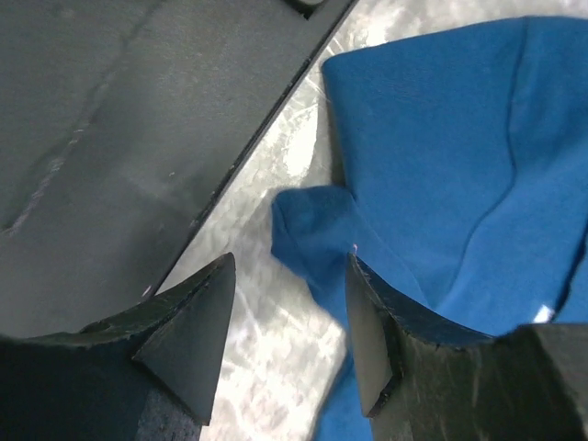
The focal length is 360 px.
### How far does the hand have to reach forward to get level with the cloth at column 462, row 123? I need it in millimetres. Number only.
83

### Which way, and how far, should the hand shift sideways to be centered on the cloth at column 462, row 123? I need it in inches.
3.6 to the right

